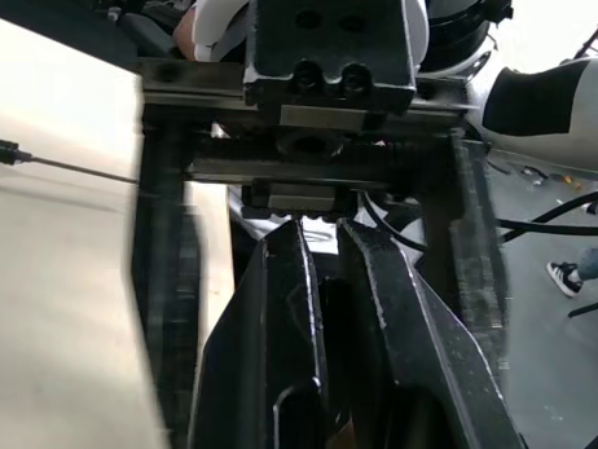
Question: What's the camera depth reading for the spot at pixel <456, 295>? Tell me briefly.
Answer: Around 107 mm.

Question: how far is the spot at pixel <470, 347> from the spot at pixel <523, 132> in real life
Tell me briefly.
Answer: They're about 256 mm apart.

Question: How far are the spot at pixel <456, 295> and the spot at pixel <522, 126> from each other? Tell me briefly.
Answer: Roughly 216 mm.

